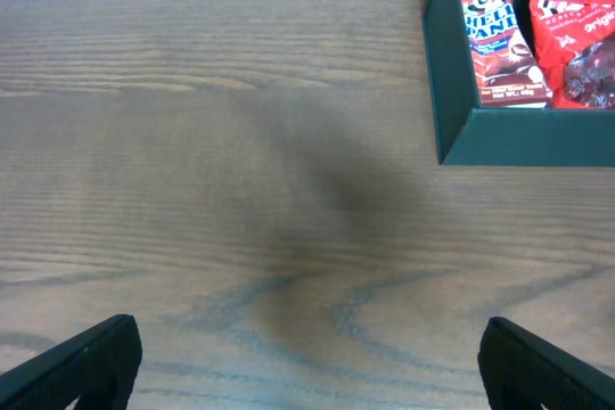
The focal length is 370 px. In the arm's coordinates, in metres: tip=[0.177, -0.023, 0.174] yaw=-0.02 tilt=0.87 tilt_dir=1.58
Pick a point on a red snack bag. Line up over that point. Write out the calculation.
Red snack bag: at (585, 46)
Where the gripper would land: (313, 356)
Offset right in the image: about 0.232 m
Offset up in the image: about 0.246 m
Image right, in the arm's axes = (cos(yaw), sin(yaw)) = (cos(-0.02), sin(-0.02)) = (1.000, -0.020)
Image up, in the arm's axes = (-sin(yaw), cos(yaw)) = (0.020, 1.000)
Move = offset right * image right + offset up * image up = 0.232 * (1.000, -0.020) + 0.246 * (0.020, 1.000) = (0.237, 0.241) m
New position = tip + move = (0.177, -0.023) + (0.237, 0.241) = (0.414, 0.218) m
Distance to move = sqrt(0.237^2 + 0.241^2) = 0.338 m
Already lined up (within 0.02 m)? 0.338 >= 0.02, so no
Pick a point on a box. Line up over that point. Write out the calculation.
Box: at (484, 136)
Where the gripper would land: (313, 356)
Offset right in the image: about 0.127 m
Offset up in the image: about 0.151 m
Image right, in the arm's axes = (cos(yaw), sin(yaw)) = (cos(-0.02), sin(-0.02)) = (1.000, -0.020)
Image up, in the arm's axes = (-sin(yaw), cos(yaw)) = (0.020, 1.000)
Move = offset right * image right + offset up * image up = 0.127 * (1.000, -0.020) + 0.151 * (0.020, 1.000) = (0.130, 0.148) m
New position = tip + move = (0.177, -0.023) + (0.130, 0.148) = (0.307, 0.125) m
Distance to move = sqrt(0.130^2 + 0.148^2) = 0.197 m
Already lined up (within 0.02 m)? 0.197 >= 0.02, so no
